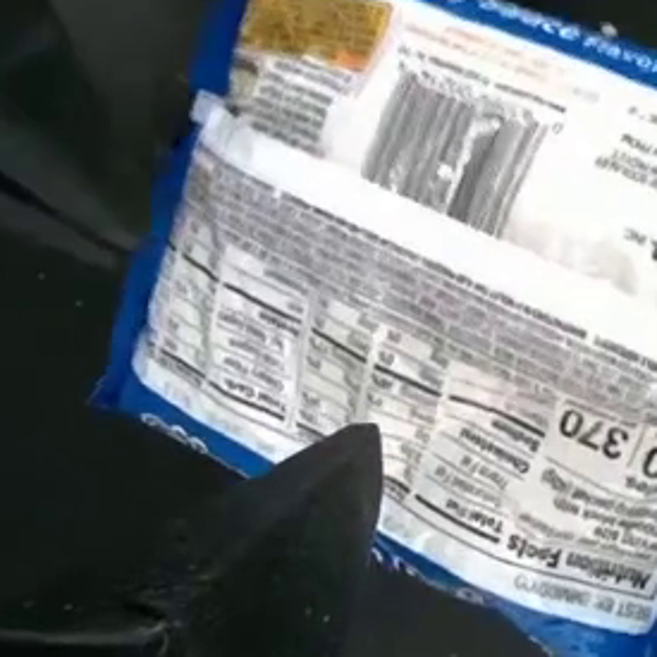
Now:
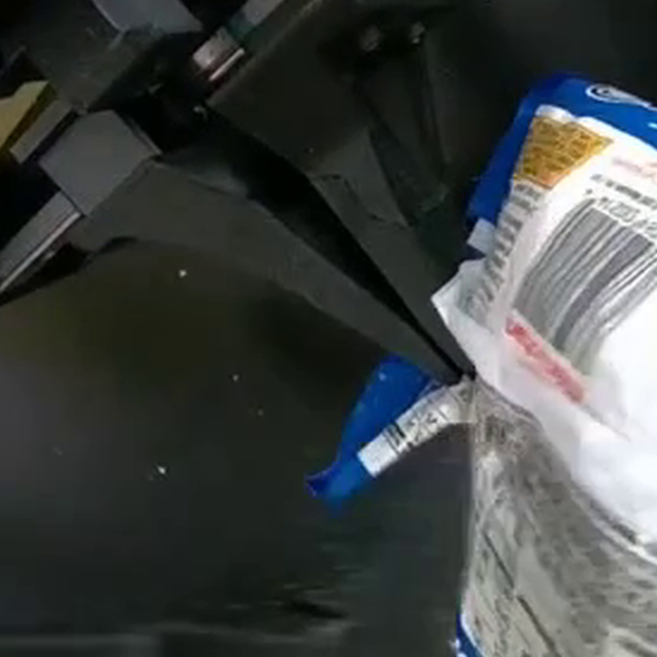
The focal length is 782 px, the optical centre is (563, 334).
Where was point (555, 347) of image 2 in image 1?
moved
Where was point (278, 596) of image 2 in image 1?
on the gripper
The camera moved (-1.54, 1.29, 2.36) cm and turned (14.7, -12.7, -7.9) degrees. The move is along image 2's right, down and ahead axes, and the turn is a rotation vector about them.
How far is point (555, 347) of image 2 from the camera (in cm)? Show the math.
Same point in image 1: it moved, so can't triangulate
Depth ≈ 11.4 cm
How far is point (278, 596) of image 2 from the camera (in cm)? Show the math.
Same point in image 1: it moves with the camera, so can't triangulate
Depth ≈ 6.2 cm
